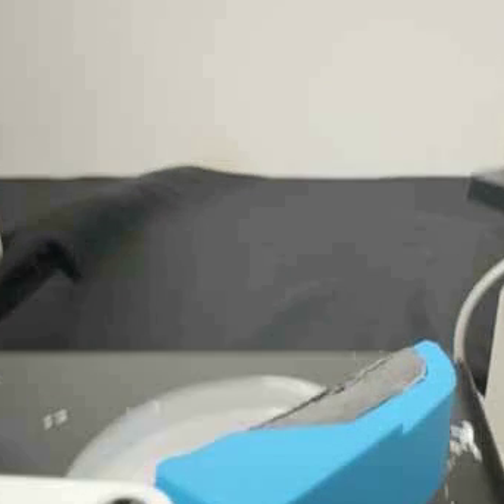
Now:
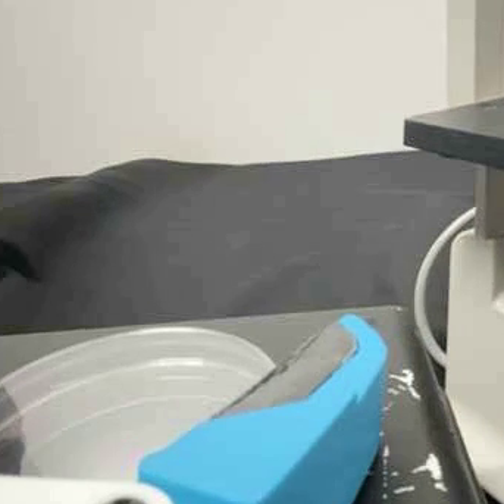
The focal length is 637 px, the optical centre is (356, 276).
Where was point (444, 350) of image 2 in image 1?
[483, 393]
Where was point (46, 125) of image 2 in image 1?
[93, 125]
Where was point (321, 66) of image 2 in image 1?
[364, 88]
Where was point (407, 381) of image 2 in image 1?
[468, 439]
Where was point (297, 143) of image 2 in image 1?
[334, 160]
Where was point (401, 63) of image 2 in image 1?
[444, 91]
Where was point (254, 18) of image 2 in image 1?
[304, 37]
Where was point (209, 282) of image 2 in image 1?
[246, 297]
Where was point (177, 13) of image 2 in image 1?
[229, 27]
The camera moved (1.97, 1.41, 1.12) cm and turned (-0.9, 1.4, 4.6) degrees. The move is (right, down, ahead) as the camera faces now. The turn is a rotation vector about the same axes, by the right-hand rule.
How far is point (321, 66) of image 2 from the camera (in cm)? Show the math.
Same point in image 1: (364, 88)
Lens distortion: small
Corrected for the turn = (364, 88) rotated by (0.9, -1.4, -4.6) degrees = (333, 78)
Shift in x = 333 - 321 = 12 px
Pixels from centre = 333 - 356 = -23 px
Depth = (focal length * move right - pixels from centre * move ahead) / shift = (637 * 1.97 - (-23) * 1.12) / 12 = (1254.89 - (-25.76)) / 12 = 1280.65 / 12 = 106.7 cm
